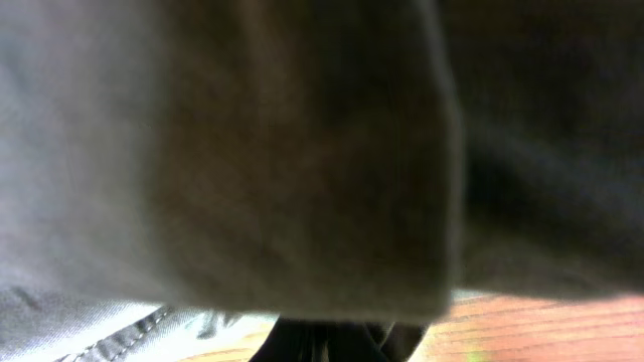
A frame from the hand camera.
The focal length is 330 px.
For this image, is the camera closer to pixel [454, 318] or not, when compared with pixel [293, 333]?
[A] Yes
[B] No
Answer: B
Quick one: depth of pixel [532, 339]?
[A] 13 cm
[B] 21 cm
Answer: A
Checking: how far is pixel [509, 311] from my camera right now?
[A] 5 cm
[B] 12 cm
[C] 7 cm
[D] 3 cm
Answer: B
